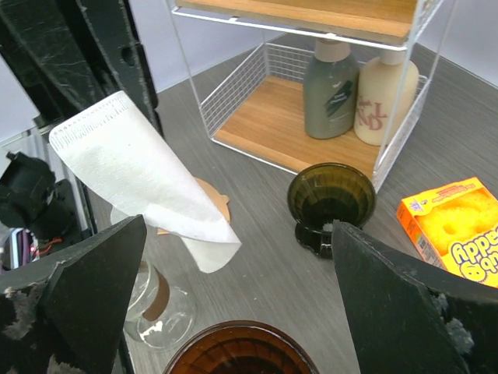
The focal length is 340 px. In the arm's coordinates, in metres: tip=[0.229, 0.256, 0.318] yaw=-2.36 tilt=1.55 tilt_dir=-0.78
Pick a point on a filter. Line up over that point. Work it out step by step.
Filter: pixel (137, 171)
Going straight down, the gripper lands at: (285, 366)
Gap right in the picture ≈ -0.037 m
Gap up in the picture ≈ 0.013 m
Picture right, in the arm's axes = (cos(yaw), sin(yaw)) = (cos(-2.36), sin(-2.36)) = (-0.710, -0.704)
Picture up, in the arm's axes = (-sin(yaw), cos(yaw)) = (0.704, -0.710)
Move = gap right × picture right + gap up × picture up = -0.037 × (-0.710, -0.704) + 0.013 × (0.704, -0.710) = (0.035, 0.017) m
Target = tip + move = (0.229, 0.256) + (0.035, 0.017) = (0.264, 0.273) m
Length of the move = √(0.035² + 0.017²) = 0.039 m
Lined up to begin with (within 0.02 m)? 0.039 ≥ 0.02, so no
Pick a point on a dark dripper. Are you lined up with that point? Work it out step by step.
Dark dripper: pixel (331, 195)
Going straight down, the gripper lands at: (285, 366)
Gap right in the picture ≈ 0.081 m
Gap up in the picture ≈ 0.199 m
Picture right, in the arm's axes = (cos(yaw), sin(yaw)) = (cos(-2.36), sin(-2.36)) = (-0.710, -0.704)
Picture up, in the arm's axes = (-sin(yaw), cos(yaw)) = (0.704, -0.710)
Move = gap right × picture right + gap up × picture up = 0.081 × (-0.710, -0.704) + 0.199 × (0.704, -0.710) = (0.083, -0.198) m
Target = tip + move = (0.229, 0.256) + (0.083, -0.198) = (0.312, 0.058) m
Length of the move = √(0.083² + (-0.198)²) = 0.215 m
Lined up (within 0.02 m)? 0.215 ≥ 0.02, so no
